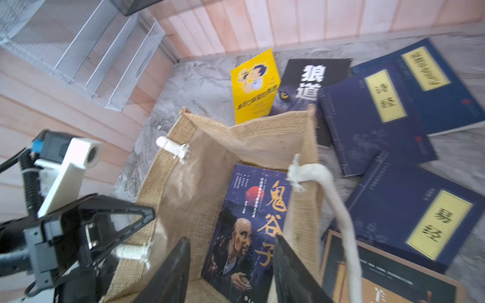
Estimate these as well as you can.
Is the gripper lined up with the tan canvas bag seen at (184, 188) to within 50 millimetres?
no

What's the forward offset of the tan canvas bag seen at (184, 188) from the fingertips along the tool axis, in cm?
14.6

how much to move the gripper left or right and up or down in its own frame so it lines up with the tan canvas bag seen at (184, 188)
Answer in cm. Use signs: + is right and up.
-7.7, -8.0

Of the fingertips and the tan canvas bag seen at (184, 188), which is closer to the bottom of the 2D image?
the fingertips

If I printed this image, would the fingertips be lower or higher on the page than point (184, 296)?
higher

